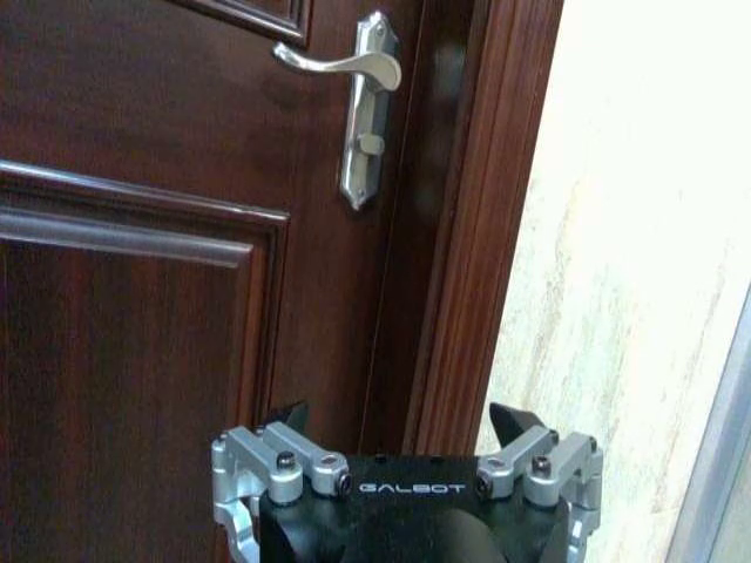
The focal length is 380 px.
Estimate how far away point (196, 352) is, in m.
0.393
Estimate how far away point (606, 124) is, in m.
0.406
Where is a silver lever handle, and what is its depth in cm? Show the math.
Position in the image: (379, 67)
Edge pixels: (283, 62), (401, 74)
Size in the image = sqrt((401 - 283)^2 + (74 - 62)^2) = 119 px
Actual size ≈ 11.1 cm
Distance from the camera = focal length * actual size / size in the image = 380 * 11.1 / 119 = 35.4 cm
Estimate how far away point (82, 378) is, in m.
0.359
